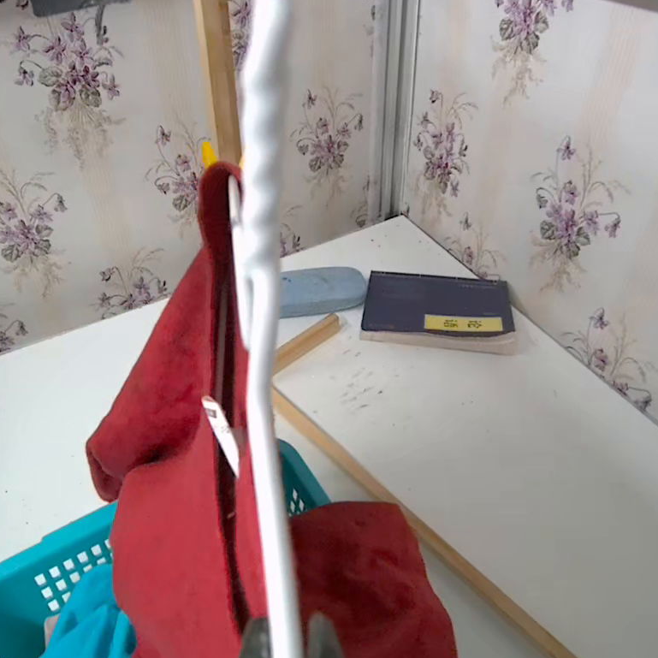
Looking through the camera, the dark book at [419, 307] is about 74.9 centimetres away.
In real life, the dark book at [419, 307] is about 18.4 centimetres long.
